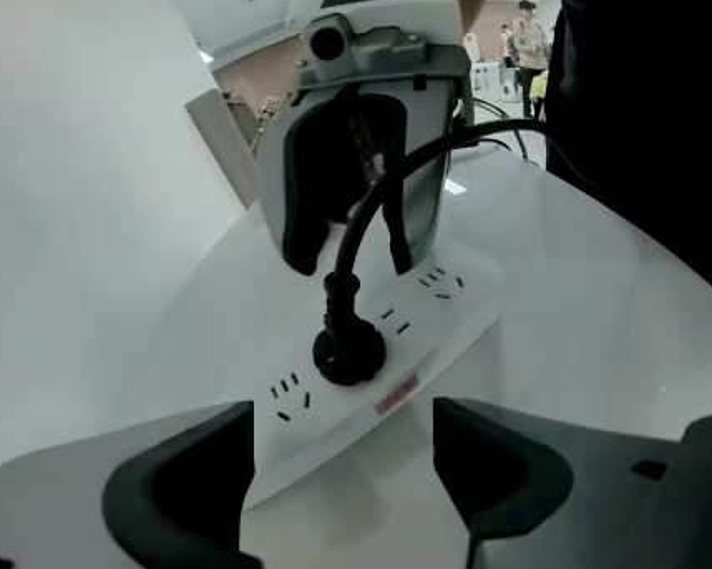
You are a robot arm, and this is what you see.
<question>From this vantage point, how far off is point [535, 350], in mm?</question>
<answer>Approximately 133 millimeters</answer>
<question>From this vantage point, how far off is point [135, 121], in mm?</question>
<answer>Approximately 386 millimeters</answer>
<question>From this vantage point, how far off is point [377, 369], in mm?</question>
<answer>Approximately 123 millimeters</answer>
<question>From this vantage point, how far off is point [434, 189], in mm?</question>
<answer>Approximately 95 millimeters</answer>
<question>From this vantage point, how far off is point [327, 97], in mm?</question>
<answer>Approximately 122 millimeters</answer>
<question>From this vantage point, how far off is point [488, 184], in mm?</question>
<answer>Approximately 259 millimeters</answer>
